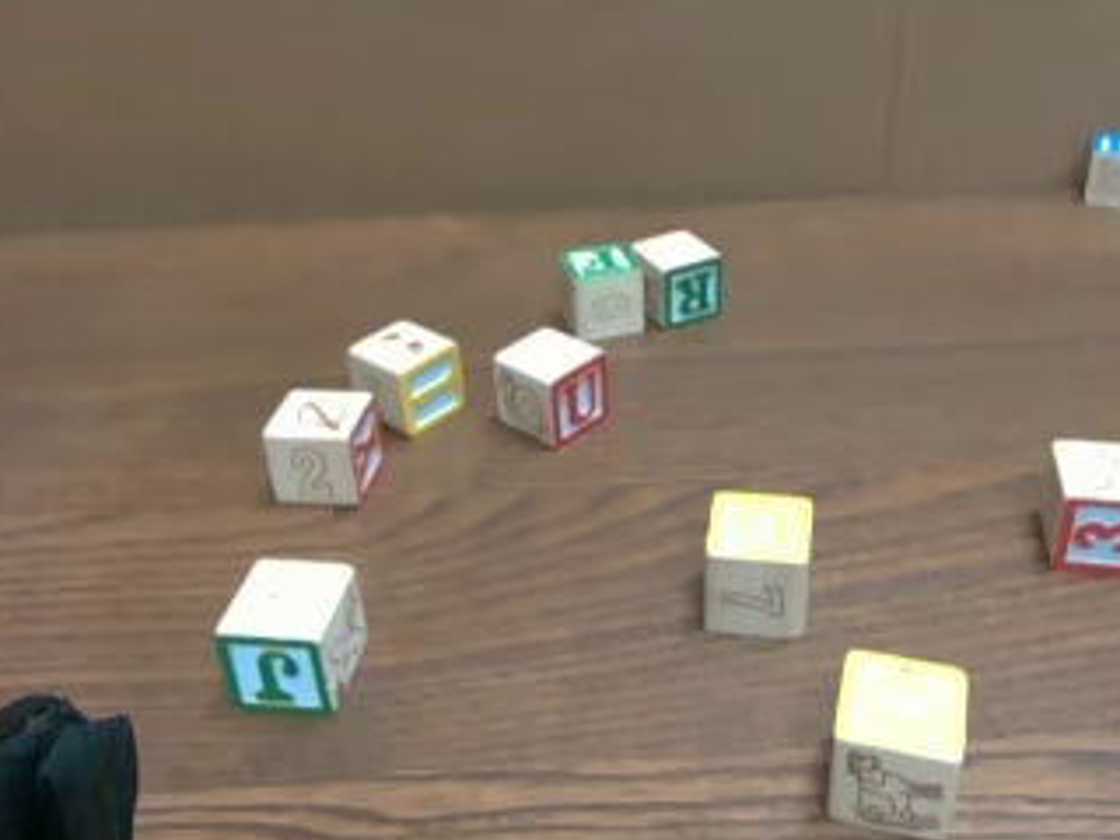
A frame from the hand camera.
The span of the yellow-faced cube @ <901, 712> from edge to edge is 3.0 cm.
The scene depth at the yellow-faced cube @ <901, 712> is 27.4 cm.
Measured from the camera, the white turtle-pictured cube @ <292, 624> is 30.4 cm away.
As the crow flies, the yellow-faced cube @ <901, 712> to the white turtle-pictured cube @ <292, 624> is 16.0 cm.
A grasp on the white turtle-pictured cube @ <292, 624> requires a jaw opening of about 4.0 cm.
